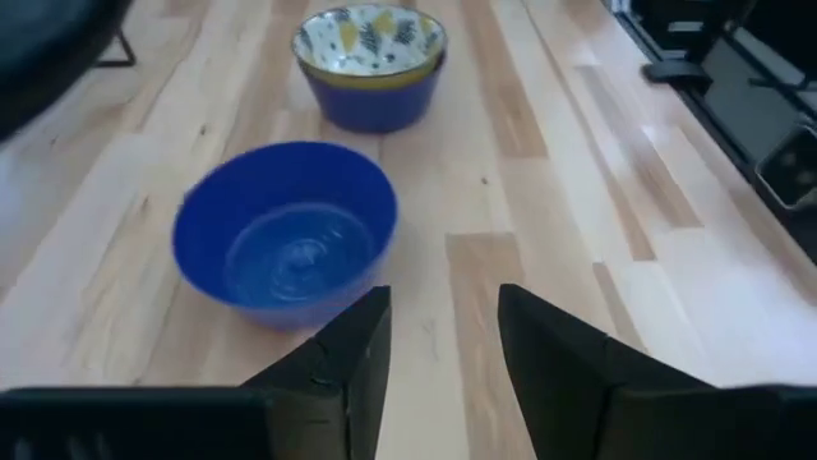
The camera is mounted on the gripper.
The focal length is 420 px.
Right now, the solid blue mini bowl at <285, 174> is 186 mm from the gripper tips.
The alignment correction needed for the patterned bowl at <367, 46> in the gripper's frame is 52 mm left and 88 mm up.
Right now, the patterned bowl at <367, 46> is 327 mm from the gripper tips.
